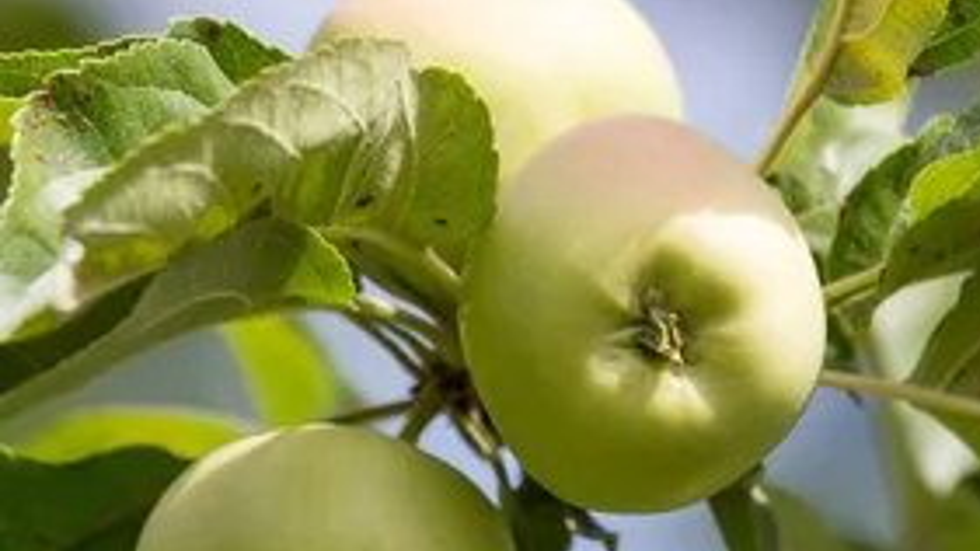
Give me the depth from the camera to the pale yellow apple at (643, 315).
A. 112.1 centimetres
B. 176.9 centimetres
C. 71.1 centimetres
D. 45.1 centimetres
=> C
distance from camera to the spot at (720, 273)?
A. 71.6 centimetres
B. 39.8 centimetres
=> A
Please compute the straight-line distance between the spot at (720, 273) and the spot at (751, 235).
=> 1.1 centimetres
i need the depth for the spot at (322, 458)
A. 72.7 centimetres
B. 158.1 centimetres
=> A
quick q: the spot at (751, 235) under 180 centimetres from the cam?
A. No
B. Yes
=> B
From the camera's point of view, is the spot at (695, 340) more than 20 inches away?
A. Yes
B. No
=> A
